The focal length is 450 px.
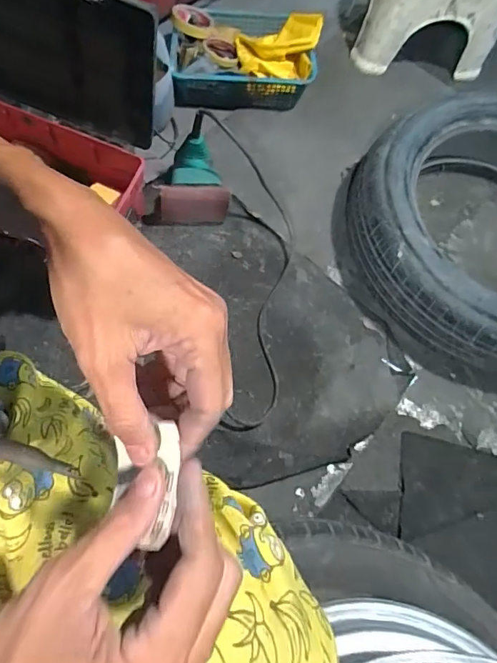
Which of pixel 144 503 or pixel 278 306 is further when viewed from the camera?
pixel 278 306

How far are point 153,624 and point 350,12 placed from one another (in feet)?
4.453

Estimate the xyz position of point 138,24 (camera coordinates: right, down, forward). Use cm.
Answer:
(-13.0, -36.3, 49.0)

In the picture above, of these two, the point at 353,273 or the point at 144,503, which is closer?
the point at 144,503

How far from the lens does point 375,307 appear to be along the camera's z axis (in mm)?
873

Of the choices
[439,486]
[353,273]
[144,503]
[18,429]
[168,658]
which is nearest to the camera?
[168,658]

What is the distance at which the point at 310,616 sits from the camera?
31.5cm

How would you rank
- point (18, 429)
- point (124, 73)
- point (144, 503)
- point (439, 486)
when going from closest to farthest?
point (144, 503) → point (18, 429) → point (124, 73) → point (439, 486)

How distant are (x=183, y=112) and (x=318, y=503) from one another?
2.753ft

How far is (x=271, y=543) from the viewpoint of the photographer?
0.327 meters

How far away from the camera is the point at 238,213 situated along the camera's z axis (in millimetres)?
873

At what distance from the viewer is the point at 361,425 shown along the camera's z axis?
30.89 inches

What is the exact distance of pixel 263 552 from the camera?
32.2cm

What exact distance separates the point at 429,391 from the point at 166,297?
2.323 feet

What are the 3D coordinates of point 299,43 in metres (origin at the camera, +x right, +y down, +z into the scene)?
(0.109, -0.620, 0.928)

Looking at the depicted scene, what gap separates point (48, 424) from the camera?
336mm

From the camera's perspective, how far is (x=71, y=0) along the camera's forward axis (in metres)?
0.493

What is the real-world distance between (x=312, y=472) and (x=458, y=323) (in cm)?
31.7

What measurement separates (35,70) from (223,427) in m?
0.615

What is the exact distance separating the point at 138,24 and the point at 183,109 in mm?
511

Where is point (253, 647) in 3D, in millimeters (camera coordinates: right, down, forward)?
(1, 179, 284)

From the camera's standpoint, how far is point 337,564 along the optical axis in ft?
1.789
